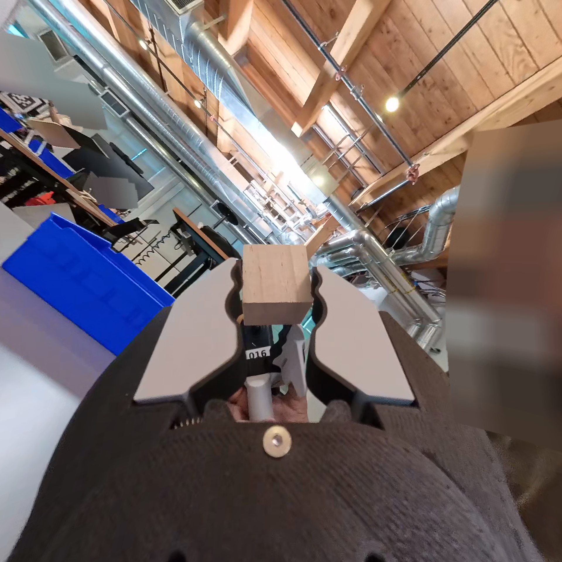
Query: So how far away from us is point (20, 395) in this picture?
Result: 0.199 meters.
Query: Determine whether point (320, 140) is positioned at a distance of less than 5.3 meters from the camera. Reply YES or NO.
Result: YES.
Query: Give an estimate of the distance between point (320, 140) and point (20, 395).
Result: 3.808 meters.
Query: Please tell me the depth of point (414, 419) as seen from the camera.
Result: 0.058 meters.
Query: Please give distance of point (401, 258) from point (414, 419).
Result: 3.184 meters.
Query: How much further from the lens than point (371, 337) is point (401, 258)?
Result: 2.803 meters.
